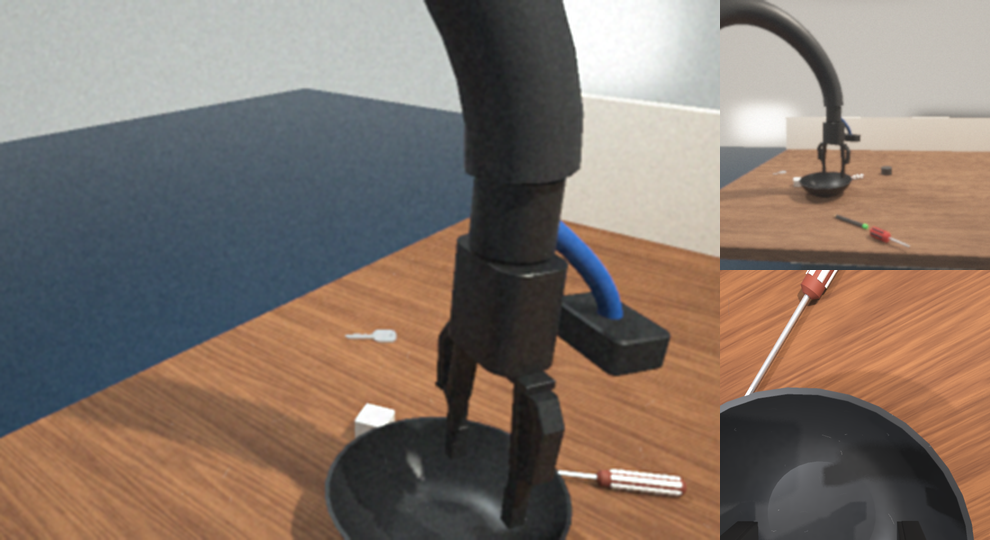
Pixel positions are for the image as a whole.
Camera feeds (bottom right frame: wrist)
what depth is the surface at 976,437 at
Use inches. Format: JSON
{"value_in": 5.8}
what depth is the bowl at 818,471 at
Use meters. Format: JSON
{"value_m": 0.155}
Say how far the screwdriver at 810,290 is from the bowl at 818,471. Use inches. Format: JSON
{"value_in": 4.3}
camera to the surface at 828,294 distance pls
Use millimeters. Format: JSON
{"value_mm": 151}
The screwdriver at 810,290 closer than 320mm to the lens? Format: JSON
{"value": true}
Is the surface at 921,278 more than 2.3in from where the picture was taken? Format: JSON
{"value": true}
